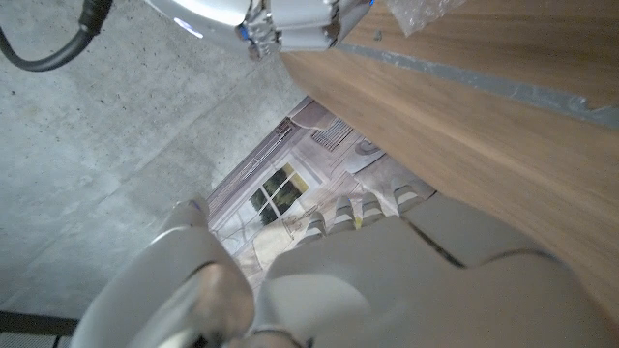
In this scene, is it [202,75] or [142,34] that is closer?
[142,34]

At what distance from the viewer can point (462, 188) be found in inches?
14.20

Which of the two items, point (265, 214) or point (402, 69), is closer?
point (402, 69)

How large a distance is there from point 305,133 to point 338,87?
26.2 cm

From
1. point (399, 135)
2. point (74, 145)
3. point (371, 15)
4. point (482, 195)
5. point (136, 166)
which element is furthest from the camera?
point (136, 166)

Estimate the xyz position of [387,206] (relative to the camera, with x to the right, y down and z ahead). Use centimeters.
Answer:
(18.6, 5.5, 48.6)

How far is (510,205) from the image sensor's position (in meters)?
0.294

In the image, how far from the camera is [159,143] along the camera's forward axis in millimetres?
834

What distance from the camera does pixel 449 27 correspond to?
0.216 m

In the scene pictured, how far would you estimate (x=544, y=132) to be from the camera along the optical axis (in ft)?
0.661

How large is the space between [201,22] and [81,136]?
91.1 cm

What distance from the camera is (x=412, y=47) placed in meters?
0.271

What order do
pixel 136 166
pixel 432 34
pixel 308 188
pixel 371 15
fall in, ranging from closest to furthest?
pixel 432 34, pixel 371 15, pixel 308 188, pixel 136 166

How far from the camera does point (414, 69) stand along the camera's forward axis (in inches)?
11.41

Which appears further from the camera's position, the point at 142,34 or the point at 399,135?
the point at 142,34

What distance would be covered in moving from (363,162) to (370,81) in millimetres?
228

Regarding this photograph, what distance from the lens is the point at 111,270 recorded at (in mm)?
1012

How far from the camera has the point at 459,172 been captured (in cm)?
34.3

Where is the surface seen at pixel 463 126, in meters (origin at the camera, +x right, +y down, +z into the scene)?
(0.205, -0.064, 0.278)

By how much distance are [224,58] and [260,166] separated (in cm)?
39.1

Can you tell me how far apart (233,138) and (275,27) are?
2.923ft

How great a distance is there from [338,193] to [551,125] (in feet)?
1.371

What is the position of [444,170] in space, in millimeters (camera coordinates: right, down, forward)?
(244, -15, 377)
